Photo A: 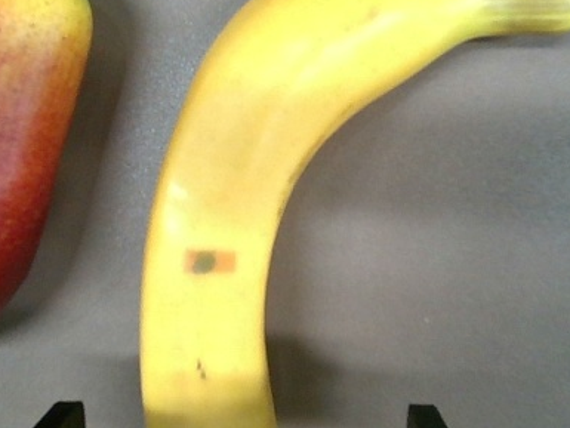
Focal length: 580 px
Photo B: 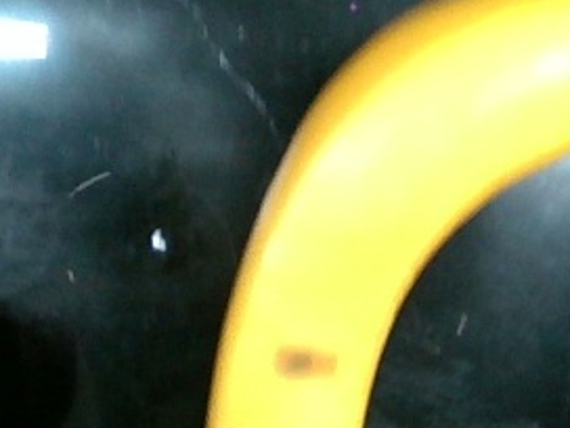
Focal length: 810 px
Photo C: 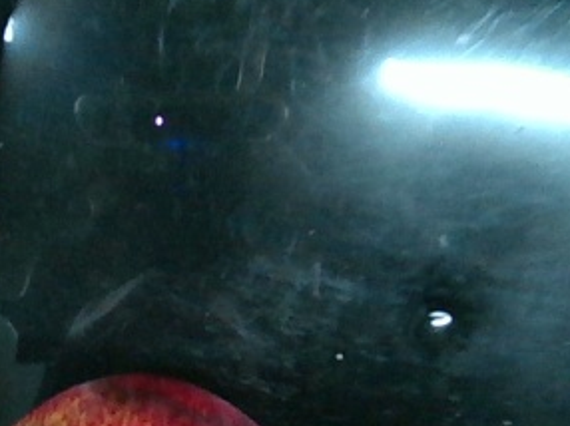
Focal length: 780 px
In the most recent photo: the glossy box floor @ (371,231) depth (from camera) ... 0.199 meters
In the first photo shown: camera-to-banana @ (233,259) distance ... 0.136 meters
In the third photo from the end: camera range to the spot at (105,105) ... 0.170 meters
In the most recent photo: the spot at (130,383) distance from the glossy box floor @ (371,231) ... 0.072 meters
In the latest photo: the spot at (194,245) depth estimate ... 0.194 meters
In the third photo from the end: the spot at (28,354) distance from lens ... 0.182 meters
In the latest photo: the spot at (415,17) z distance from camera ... 0.194 meters
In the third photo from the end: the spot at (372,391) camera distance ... 0.174 meters
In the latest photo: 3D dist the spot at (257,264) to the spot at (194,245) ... 0.017 meters
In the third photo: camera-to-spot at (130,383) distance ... 0.165 meters
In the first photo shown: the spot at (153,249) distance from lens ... 0.137 meters
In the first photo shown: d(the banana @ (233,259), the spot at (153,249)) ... 0.019 meters
